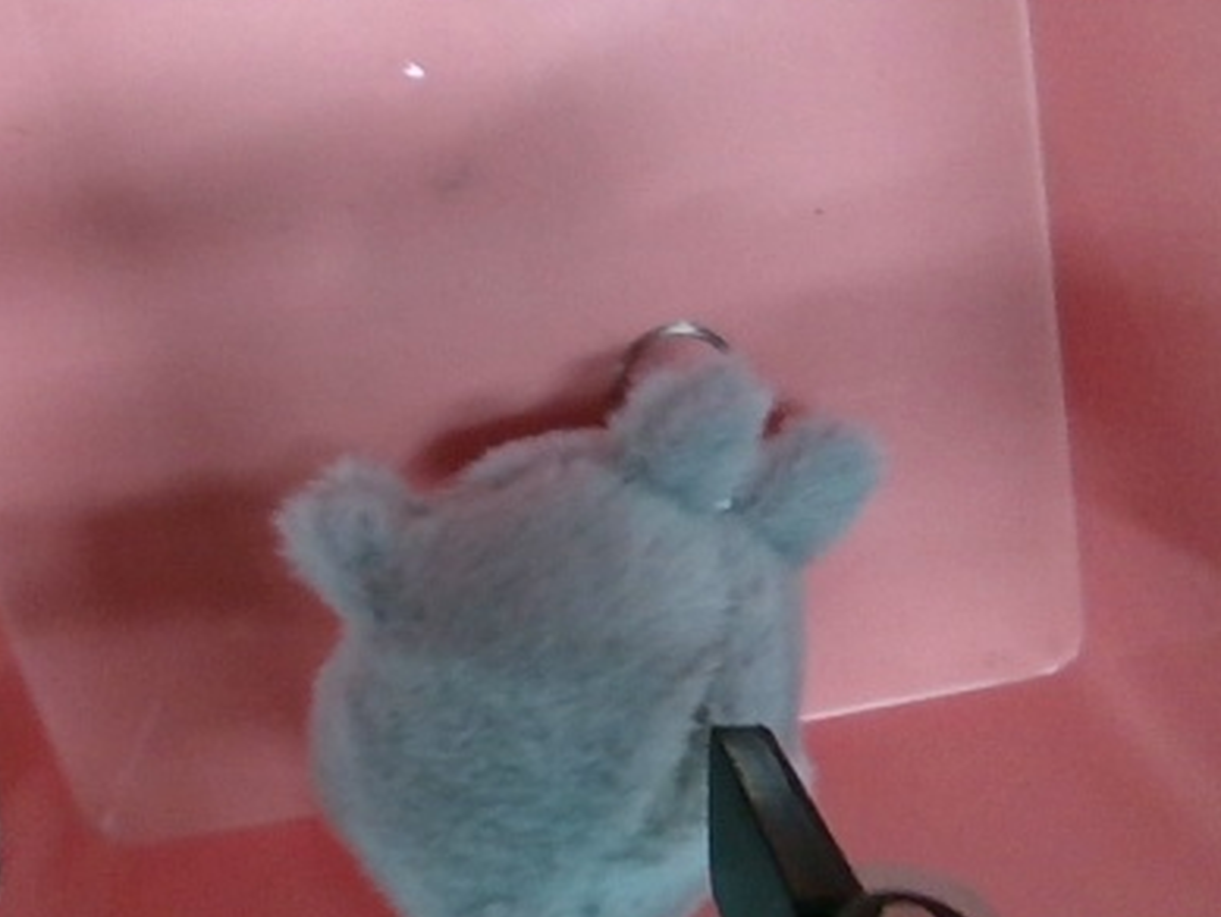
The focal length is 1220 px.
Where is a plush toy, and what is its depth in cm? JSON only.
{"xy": [582, 604], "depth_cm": 19.0}
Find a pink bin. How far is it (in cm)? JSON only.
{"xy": [80, 45], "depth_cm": 21.8}
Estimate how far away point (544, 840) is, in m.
0.18
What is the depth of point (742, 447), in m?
0.20
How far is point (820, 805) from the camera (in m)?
0.24
